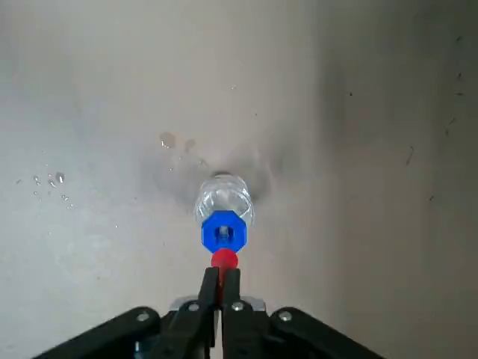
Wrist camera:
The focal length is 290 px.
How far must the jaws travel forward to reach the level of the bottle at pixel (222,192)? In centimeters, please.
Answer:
11.3 centimeters or so.
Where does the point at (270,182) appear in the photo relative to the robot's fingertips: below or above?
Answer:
The point at (270,182) appears above the robot's fingertips in the photo.
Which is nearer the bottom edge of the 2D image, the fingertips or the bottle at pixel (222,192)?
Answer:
The fingertips are closer to the bottom edge than the bottle at pixel (222,192).
